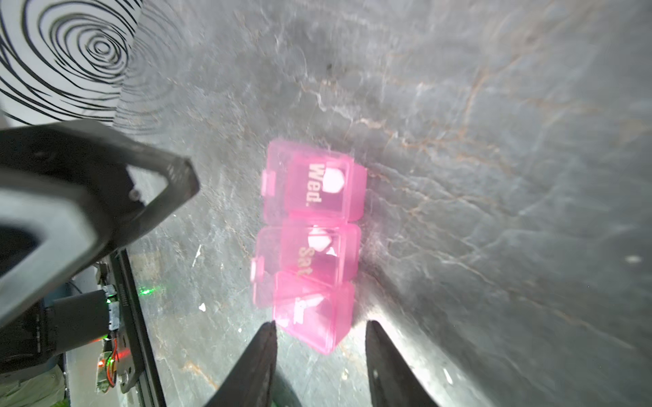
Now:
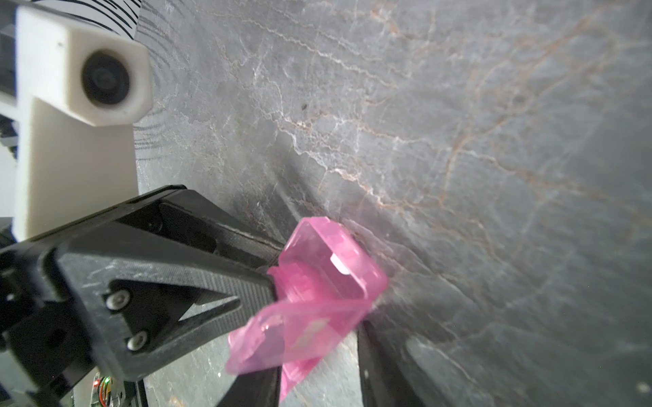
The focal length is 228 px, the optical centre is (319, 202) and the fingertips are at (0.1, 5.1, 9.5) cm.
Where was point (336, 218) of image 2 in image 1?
[362, 163]
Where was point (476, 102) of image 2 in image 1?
[492, 46]
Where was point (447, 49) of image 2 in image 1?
[466, 3]
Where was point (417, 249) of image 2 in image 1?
[439, 179]
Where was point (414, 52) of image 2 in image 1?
[436, 8]
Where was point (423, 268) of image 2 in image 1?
[445, 195]
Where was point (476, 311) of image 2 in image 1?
[492, 223]
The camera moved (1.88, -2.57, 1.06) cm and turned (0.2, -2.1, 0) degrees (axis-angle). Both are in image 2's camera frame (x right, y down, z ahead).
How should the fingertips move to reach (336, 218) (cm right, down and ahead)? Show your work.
Same point in image 1: (362, 163)
Lens distortion: small
Without the rotation = (362, 163) rotated by (-0.2, 2.1, 0) degrees = (371, 164)
Shift in y = 164 - 218 = -54 px
Pixels from centre = 164 - 202 = -38 px
Depth = (focal length * move down - pixels from centre * move ahead) / shift = (228 * (-2.57) - (-38) * 1.06) / (-54) = (-585.96 - (-40.28)) / (-54) = -545.68 / (-54) = 10.1 cm
Right of the camera = (x - centre x) * depth / focal length = (336 - 319) * 10.1 / 228 = 0.8 cm
Down from the camera = (y - centre y) * depth / focal length = (218 - 202) * 10.1 / 228 = 0.7 cm
Offset = (right, down, depth) - fingertips = (0.8, 0.7, 10.1) - (0.1, 5.1, 9.5) = (0.7, -4.4, 0.6) cm
Between the fingers? no
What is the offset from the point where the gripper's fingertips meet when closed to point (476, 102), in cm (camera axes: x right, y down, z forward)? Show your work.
Same point in image 1: (492, 46)
Lens distortion: small
Without the rotation = (492, 46) rotated by (-0.2, 2.1, 0) degrees = (505, 43)
Shift in y = 43 - 102 = -59 px
Pixels from centre = 43 - 202 = -159 px
Depth = (focal length * move down - pixels from centre * move ahead) / shift = (228 * (-2.57) - (-159) * 1.06) / (-59) = (-585.96 - (-168.54)) / (-59) = -417.42 / (-59) = 7.1 cm
Right of the camera ≈ 4.9 cm
Down from the camera ≈ -2.9 cm
Offset = (right, down, depth) - fingertips = (4.9, -2.9, 7.1) - (0.1, 5.1, 9.5) = (4.8, -8.0, -2.4) cm
Between the fingers? no
